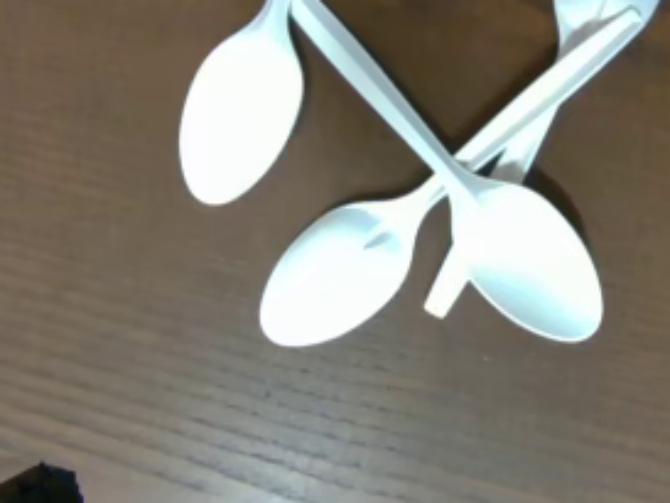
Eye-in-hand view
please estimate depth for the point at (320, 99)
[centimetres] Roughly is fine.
28 centimetres

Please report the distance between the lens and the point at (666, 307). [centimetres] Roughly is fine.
27 centimetres

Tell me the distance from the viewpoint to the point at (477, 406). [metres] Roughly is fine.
0.28 metres

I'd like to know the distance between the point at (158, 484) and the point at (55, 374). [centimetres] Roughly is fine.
5 centimetres

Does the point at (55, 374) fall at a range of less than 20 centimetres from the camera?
no

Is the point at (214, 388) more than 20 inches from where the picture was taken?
no

